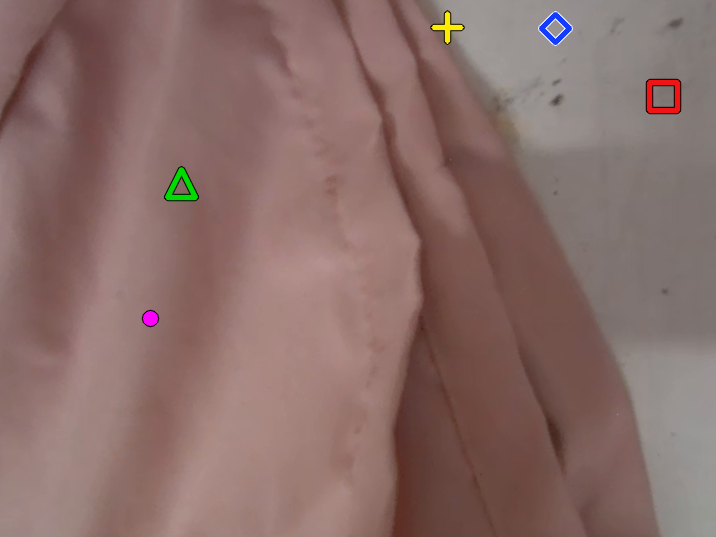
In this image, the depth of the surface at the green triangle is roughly five inches.
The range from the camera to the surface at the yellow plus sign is six inches.
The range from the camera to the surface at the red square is five inches.
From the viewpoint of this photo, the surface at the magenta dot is five inches away.
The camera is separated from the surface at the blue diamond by five inches.
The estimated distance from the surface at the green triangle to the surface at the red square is four inches.
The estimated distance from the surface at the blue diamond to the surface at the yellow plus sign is one inch.
